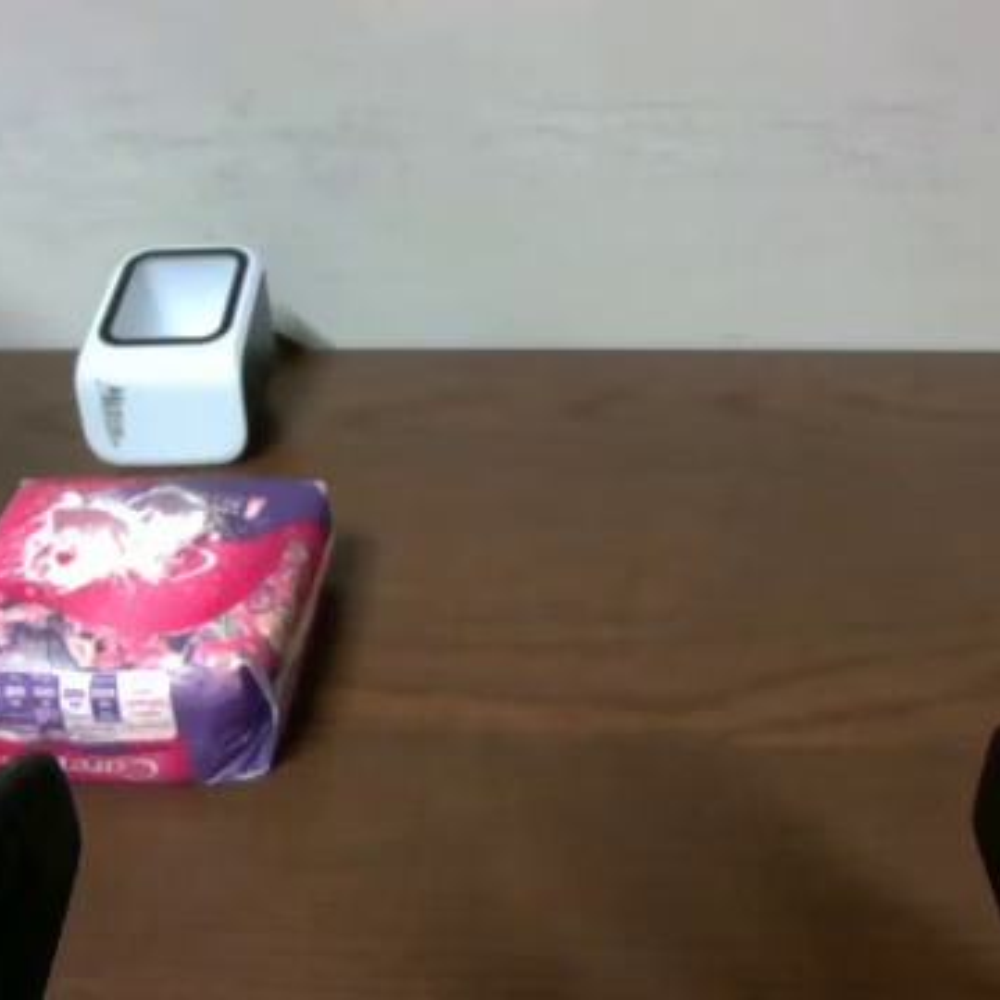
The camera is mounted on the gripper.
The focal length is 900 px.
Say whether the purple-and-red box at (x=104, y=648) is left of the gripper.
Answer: yes
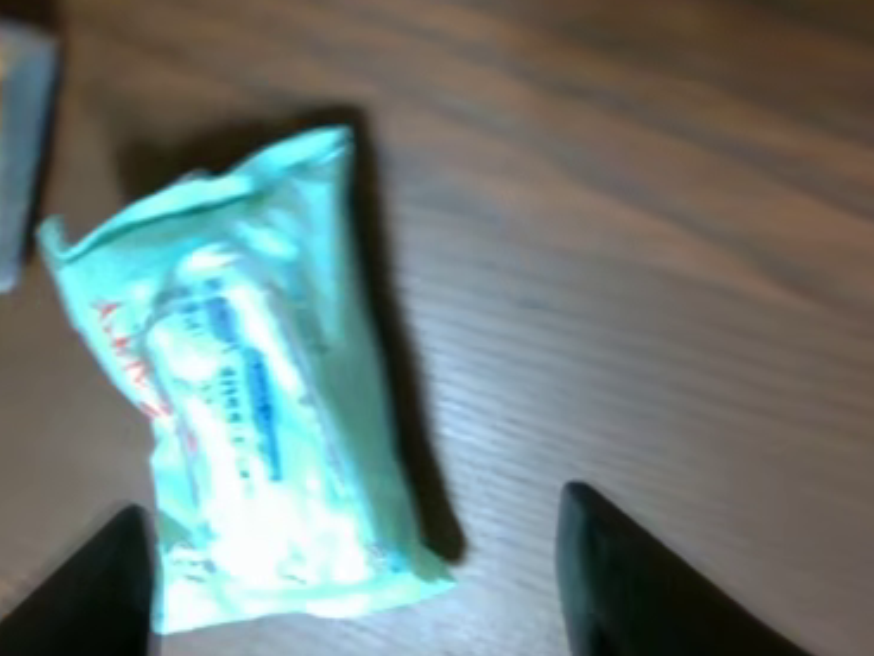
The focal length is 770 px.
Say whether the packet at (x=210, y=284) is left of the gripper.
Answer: yes
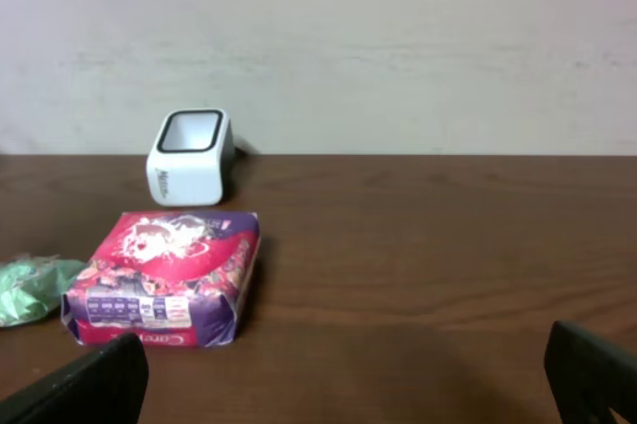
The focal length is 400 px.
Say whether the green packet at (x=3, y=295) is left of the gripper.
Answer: yes
